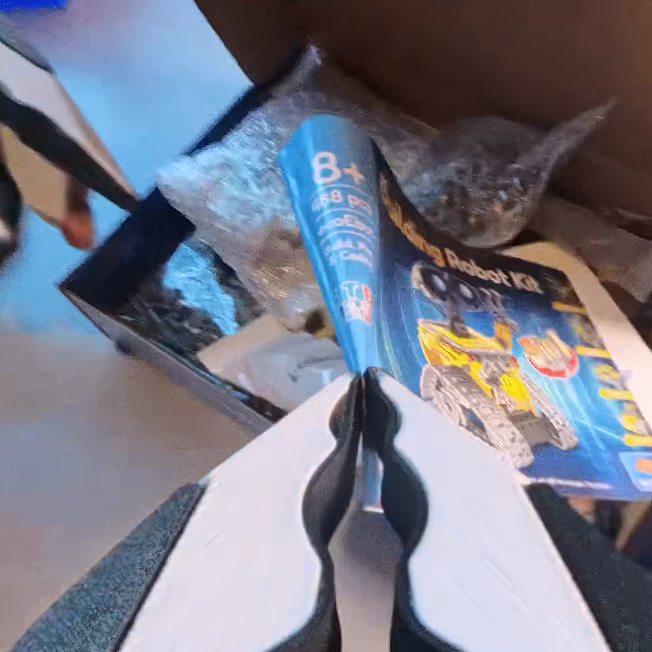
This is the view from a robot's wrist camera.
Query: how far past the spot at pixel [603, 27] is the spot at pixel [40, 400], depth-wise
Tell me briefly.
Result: Something like 0.118 m.
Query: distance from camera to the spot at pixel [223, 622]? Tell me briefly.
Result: Depth: 0.066 m.
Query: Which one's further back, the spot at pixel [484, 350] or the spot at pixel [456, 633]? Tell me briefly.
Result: I think the spot at pixel [484, 350].
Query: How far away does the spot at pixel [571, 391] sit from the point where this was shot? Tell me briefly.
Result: Its depth is about 0.219 m.
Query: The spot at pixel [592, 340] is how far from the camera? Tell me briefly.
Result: The spot at pixel [592, 340] sits about 0.247 m away.
